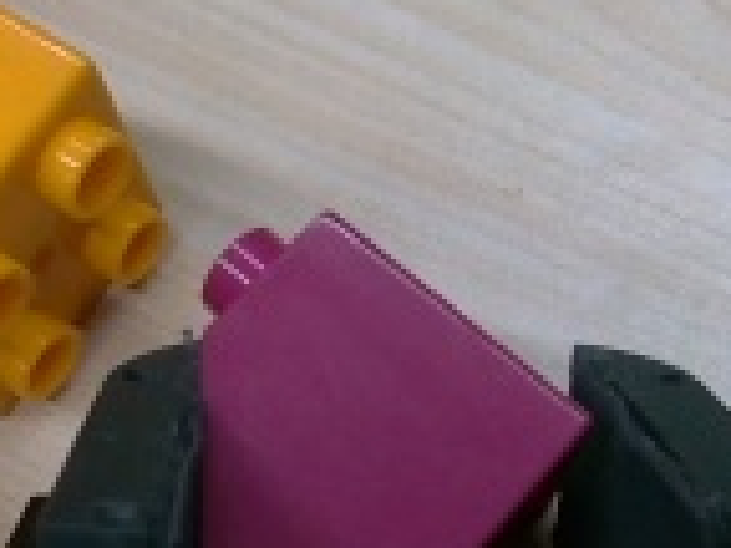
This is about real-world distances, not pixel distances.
Prompt: How far do you reckon the spot at pixel (672, 169) is from the spot at pixel (58, 109)? Roughly is fine. Don't use digits.
Response: Seven centimetres

Prompt: Between the spot at pixel (317, 195) and the spot at pixel (164, 484), what's the distance? Roughly is fine. Don't use digits.
Response: Six centimetres

Prompt: What's the spatial distance between the spot at pixel (215, 246) and the spot at pixel (200, 169)? Roughly is fine. Don't use digits.
Response: One centimetre

Prompt: depth of the spot at pixel (164, 484)
Roughly is fine. Don't use digits.
Response: Seven centimetres

Prompt: How much extra distance from the camera does the spot at pixel (215, 246) have compared with the spot at pixel (352, 469)? Roughly is fine. Don't use digits.
Response: Four centimetres

